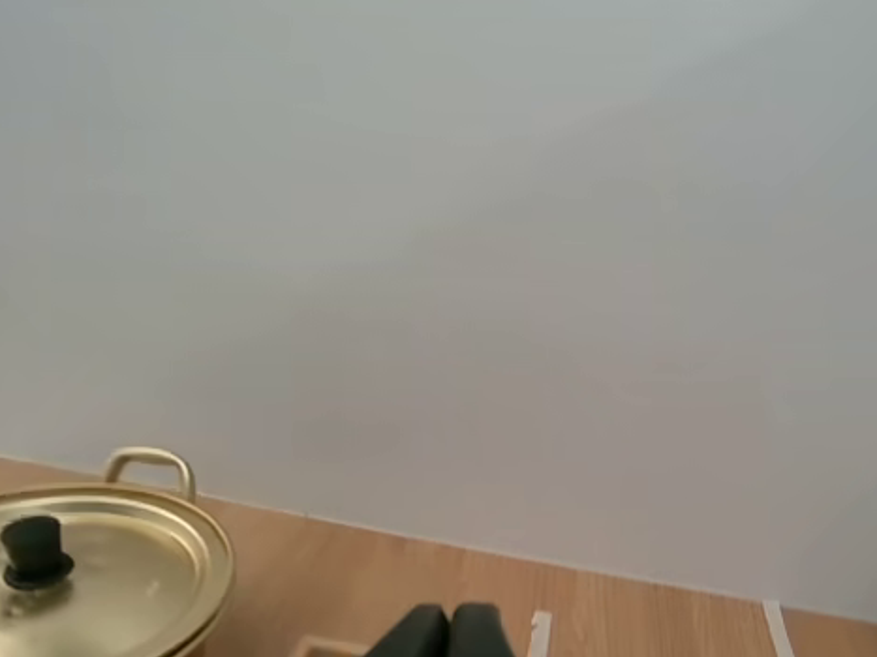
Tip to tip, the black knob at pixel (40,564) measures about 0.03 metres.
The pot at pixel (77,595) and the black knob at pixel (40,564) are 0.02 metres apart.
